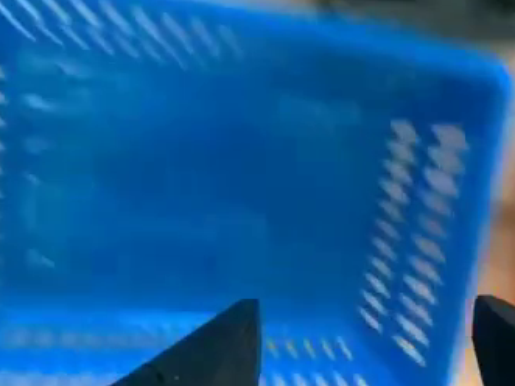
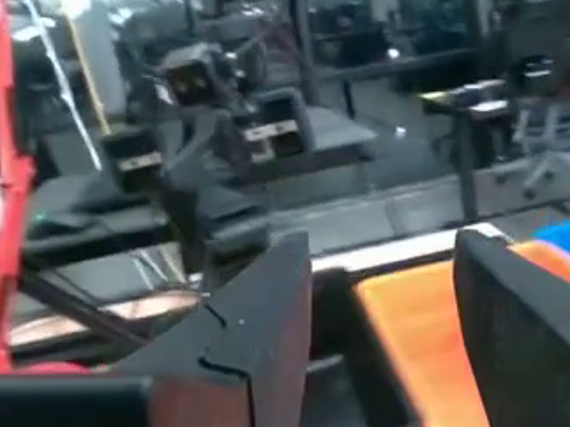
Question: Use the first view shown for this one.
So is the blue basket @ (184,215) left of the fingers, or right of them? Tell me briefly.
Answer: Left for the blue basket @ (184,215).

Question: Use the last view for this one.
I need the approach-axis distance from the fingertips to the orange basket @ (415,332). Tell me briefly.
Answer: 0.187 metres forward.

